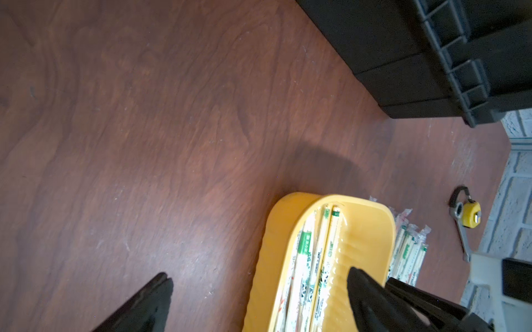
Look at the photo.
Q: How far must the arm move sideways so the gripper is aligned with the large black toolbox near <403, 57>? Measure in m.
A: right 0.144 meters
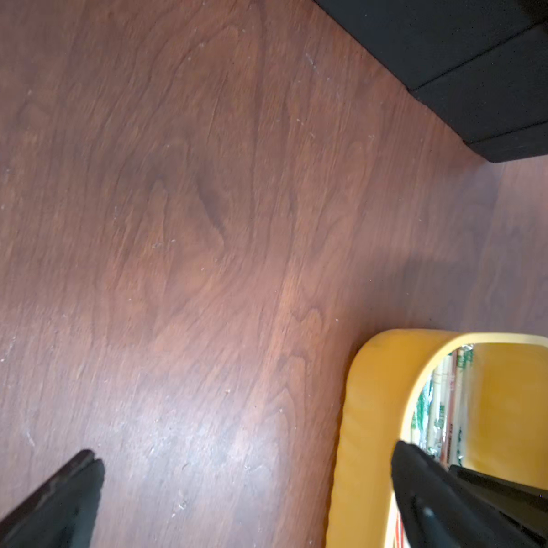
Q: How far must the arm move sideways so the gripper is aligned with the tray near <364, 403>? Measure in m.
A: right 0.074 meters
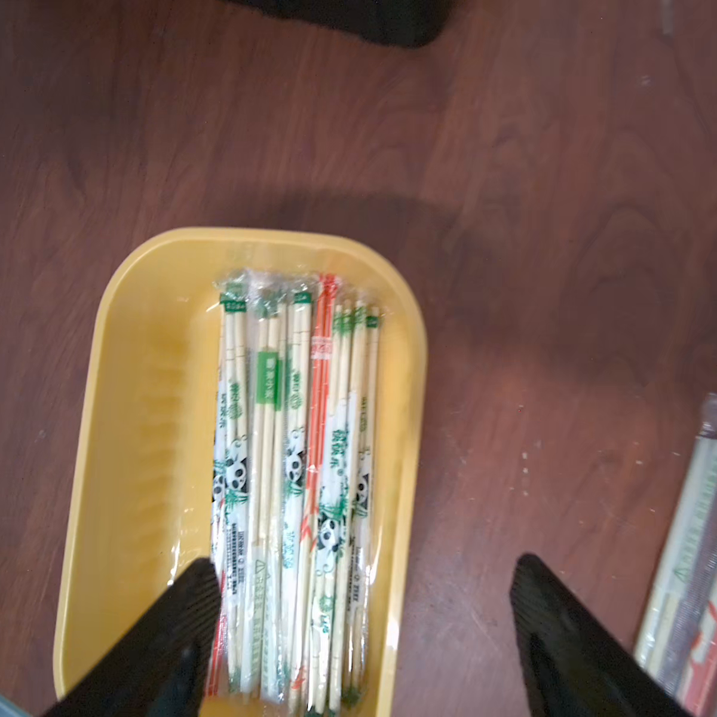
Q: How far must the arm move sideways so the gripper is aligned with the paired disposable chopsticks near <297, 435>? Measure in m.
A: left 0.042 meters
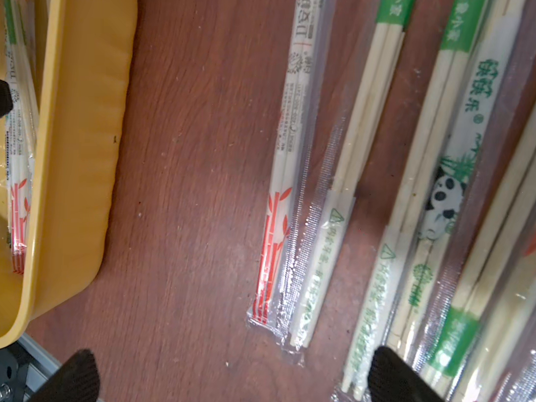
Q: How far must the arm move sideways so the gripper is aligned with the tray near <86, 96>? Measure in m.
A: left 0.083 meters
